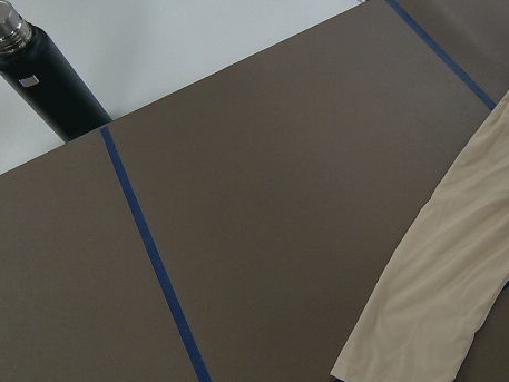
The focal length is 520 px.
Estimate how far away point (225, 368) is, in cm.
47.3
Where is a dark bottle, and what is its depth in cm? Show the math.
Position in the image: (23, 54)
Endpoints: (17, 90), (58, 51)
Span in pixels = sqrt((58 - 17)**2 + (90 - 51)**2) = 57 px
Physical span ~ 6.6 cm
Distance = focal length * physical span / span in pixels = 520 * 6.6 / 57 = 60.2 cm
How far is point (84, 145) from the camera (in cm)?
61.8
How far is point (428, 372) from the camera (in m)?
0.45
